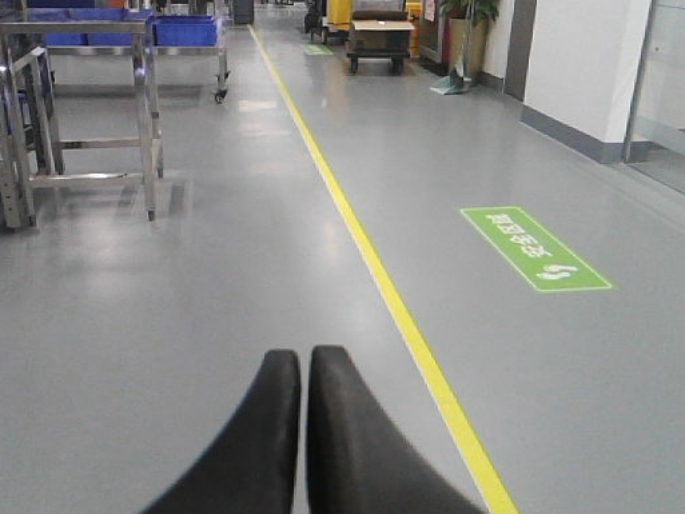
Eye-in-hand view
Comparing the spot at (111, 297) with the spot at (215, 247), the nearer to the camera is the spot at (111, 297).
The spot at (544, 248) is at a depth of 251 centimetres.
The distance separating the spot at (107, 204) and the spot at (111, 297) is roughly 85 centimetres.
Measured in 3D, the distance from the spot at (215, 247) to the spot at (637, 102) is 230 centimetres.
Relative to the camera, the spot at (410, 226) sits at a depth of 266 centimetres.
The camera sees the spot at (637, 102) at a depth of 339 centimetres.
When the spot at (14, 331) and the spot at (107, 204) are compared by camera distance, the farther is the spot at (107, 204).
